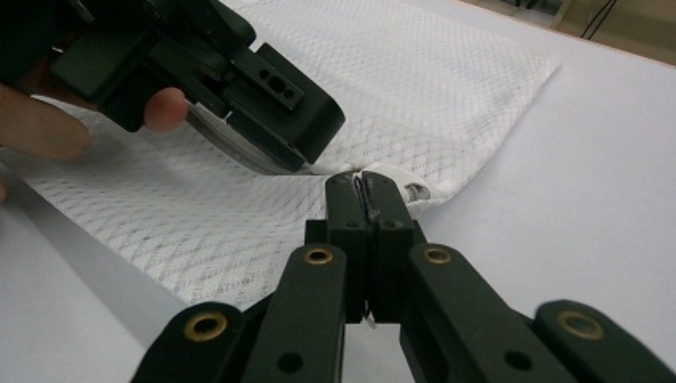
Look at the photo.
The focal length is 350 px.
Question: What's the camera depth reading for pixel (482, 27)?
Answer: 36.6 cm

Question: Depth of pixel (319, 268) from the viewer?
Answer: 6.8 cm

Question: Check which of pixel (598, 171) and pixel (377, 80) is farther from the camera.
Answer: Pixel (377, 80)

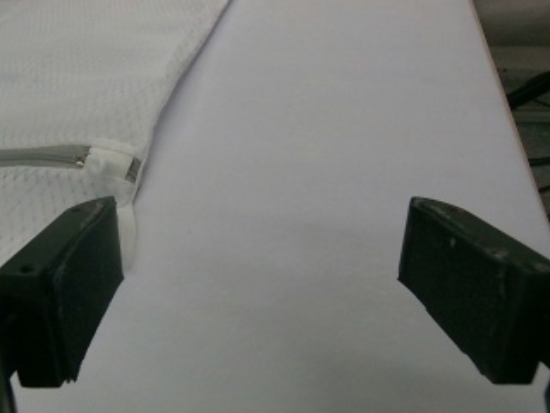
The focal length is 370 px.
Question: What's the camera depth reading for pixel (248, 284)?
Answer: 15.9 cm

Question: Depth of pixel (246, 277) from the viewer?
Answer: 16.2 cm

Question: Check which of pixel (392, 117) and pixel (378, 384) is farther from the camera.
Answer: Pixel (392, 117)

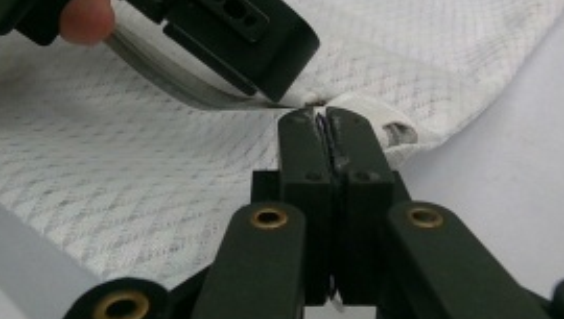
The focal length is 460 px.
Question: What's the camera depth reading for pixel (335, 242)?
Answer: 8.2 cm

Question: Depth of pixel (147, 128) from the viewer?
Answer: 17.5 cm

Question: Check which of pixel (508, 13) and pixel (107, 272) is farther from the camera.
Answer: Pixel (508, 13)

